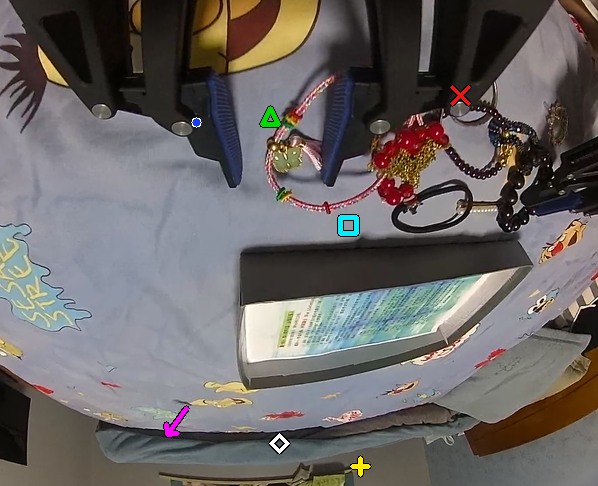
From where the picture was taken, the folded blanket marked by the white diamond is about 0.891 meters away.
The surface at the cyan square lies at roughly 0.159 meters from the camera.
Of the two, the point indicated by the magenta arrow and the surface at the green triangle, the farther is the point indicated by the magenta arrow.
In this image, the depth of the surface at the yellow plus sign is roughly 1.632 meters.
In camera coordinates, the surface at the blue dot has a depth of 0.073 meters.
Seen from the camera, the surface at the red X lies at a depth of 0.060 meters.
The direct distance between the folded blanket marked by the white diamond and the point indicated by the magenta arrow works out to 0.466 meters.
